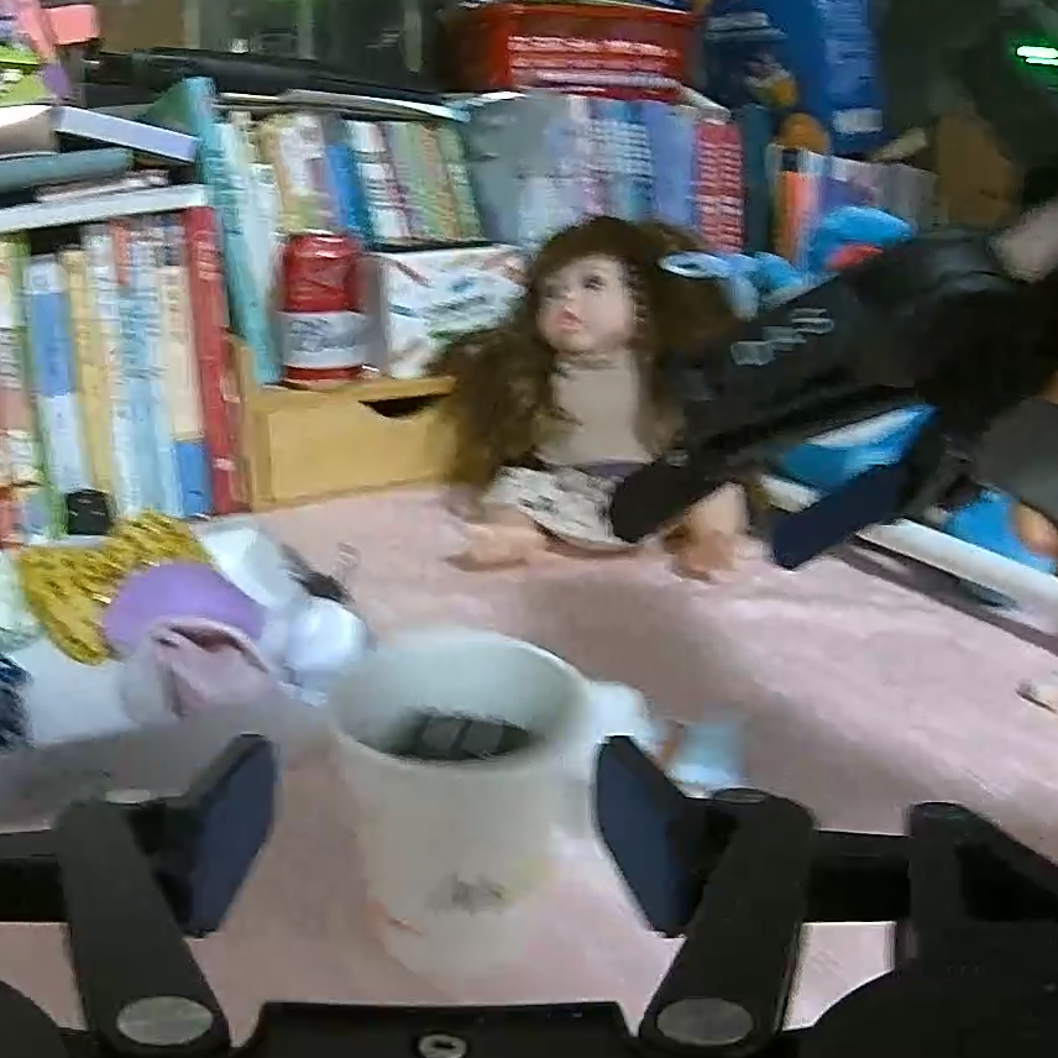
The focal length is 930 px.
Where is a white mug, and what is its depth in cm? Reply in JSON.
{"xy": [460, 779], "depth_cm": 22.6}
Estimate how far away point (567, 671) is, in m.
0.268
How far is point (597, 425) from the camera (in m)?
0.597
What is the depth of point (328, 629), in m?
0.417
